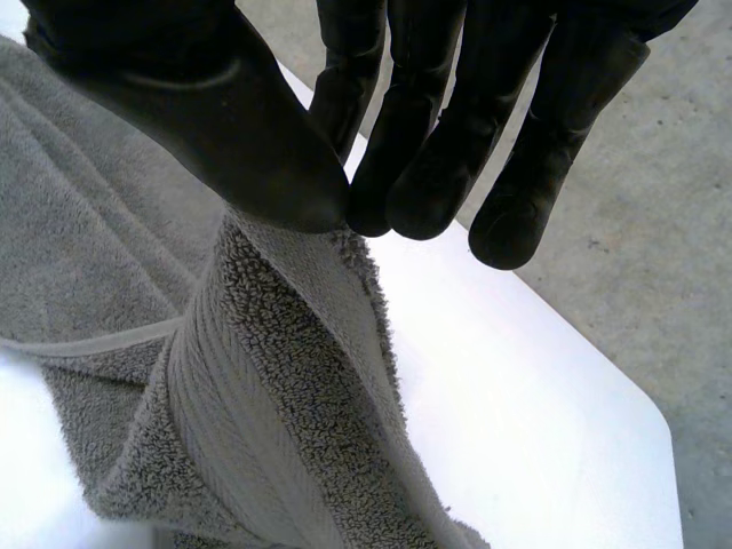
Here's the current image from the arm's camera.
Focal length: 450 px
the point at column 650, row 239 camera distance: 56.9 centimetres
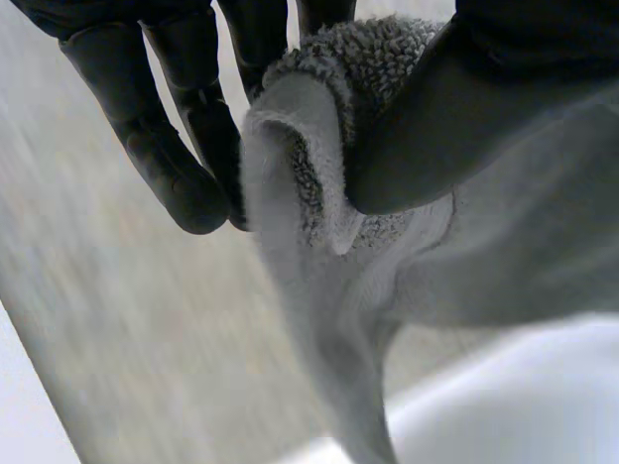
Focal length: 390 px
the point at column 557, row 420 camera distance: 41.8 centimetres
